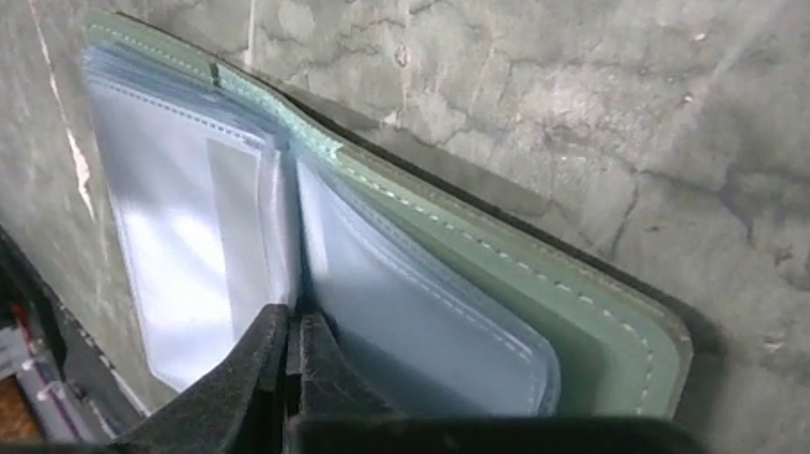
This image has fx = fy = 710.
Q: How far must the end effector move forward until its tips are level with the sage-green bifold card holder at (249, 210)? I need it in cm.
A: 1.4 cm
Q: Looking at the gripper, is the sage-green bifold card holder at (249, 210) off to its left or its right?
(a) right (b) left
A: (b)
